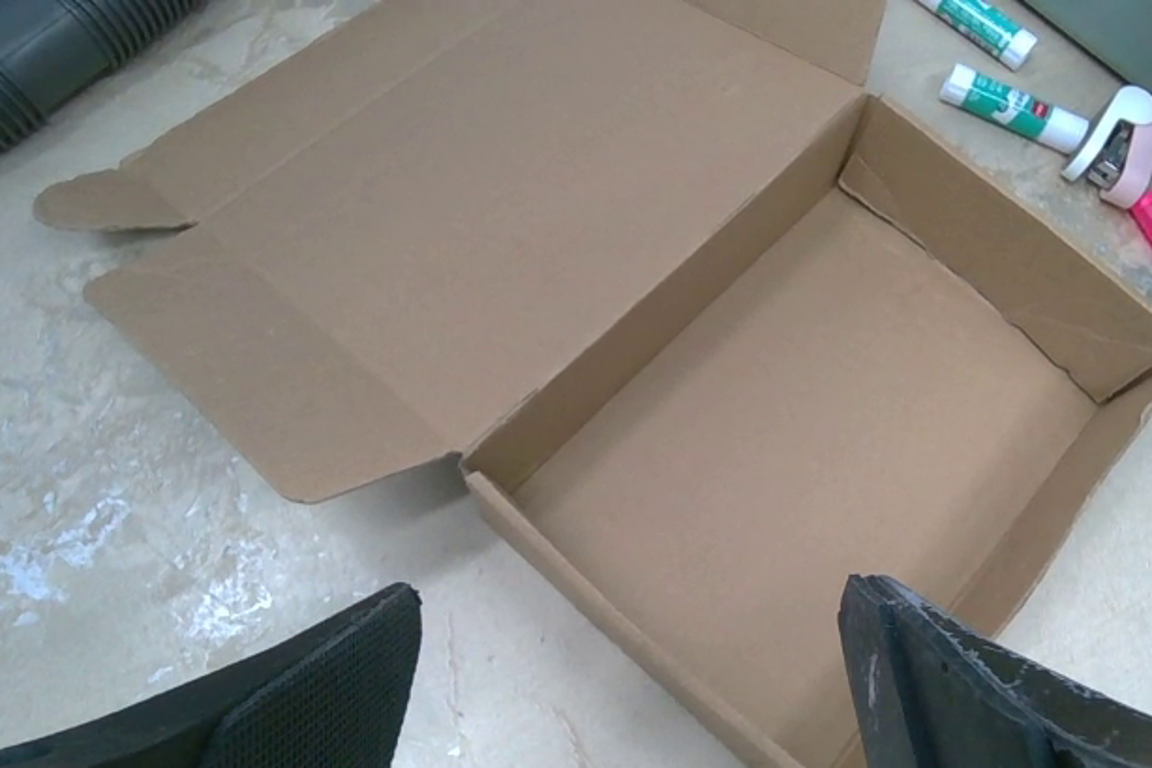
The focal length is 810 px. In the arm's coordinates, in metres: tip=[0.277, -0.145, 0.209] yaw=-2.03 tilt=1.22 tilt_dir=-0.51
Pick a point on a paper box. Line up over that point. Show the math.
Paper box: at (576, 252)
Spot straight below the gripper: (604, 692)
Gap right in the image ≈ -0.020 m
Gap up in the image ≈ 0.171 m
Image right, in the arm's axes = (cos(yaw), sin(yaw)) = (cos(-2.03), sin(-2.03)) = (-0.443, -0.896)
Image up, in the arm's axes = (-sin(yaw), cos(yaw)) = (0.896, -0.443)
Move = gap right × image right + gap up × image up = -0.020 × (-0.443, -0.896) + 0.171 × (0.896, -0.443) = (0.162, -0.058) m
Target = tip + move = (0.277, -0.145) + (0.162, -0.058) = (0.439, -0.203) m
Length of the move = √(0.162² + (-0.058)²) = 0.172 m
Already lined up (within 0.02 m)? 0.172 ≥ 0.02, so no
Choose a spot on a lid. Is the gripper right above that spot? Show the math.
Lid: at (460, 179)
Spot straight below the gripper: (604, 692)
Gap right in the image ≈ -0.073 m
Gap up in the image ≈ 0.214 m
Image right, in the arm's axes = (cos(yaw), sin(yaw)) = (cos(-2.03), sin(-2.03)) = (-0.443, -0.896)
Image up, in the arm's axes = (-sin(yaw), cos(yaw)) = (0.896, -0.443)
Move = gap right × image right + gap up × image up = -0.073 × (-0.443, -0.896) + 0.214 × (0.896, -0.443) = (0.224, -0.029) m
Target = tip + move = (0.277, -0.145) + (0.224, -0.029) = (0.501, -0.174) m
Length of the move = √(0.224² + (-0.029)²) = 0.226 m
Lined up (within 0.02 m)? 0.226 ≥ 0.02, so no
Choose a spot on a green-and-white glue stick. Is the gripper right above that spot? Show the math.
Green-and-white glue stick: at (997, 102)
Spot straight below the gripper: (604, 692)
Gap right in the image ≈ 0.205 m
Gap up in the image ≈ 0.316 m
Image right, in the arm's axes = (cos(yaw), sin(yaw)) = (cos(-2.03), sin(-2.03)) = (-0.443, -0.896)
Image up, in the arm's axes = (-sin(yaw), cos(yaw)) = (0.896, -0.443)
Move = gap right × image right + gap up × image up = 0.205 × (-0.443, -0.896) + 0.316 × (0.896, -0.443) = (0.192, -0.324) m
Target = tip + move = (0.277, -0.145) + (0.192, -0.324) = (0.469, -0.469) m
Length of the move = √(0.192² + (-0.324)²) = 0.377 m
Lined up (within 0.02 m)? 0.377 ≥ 0.02, so no
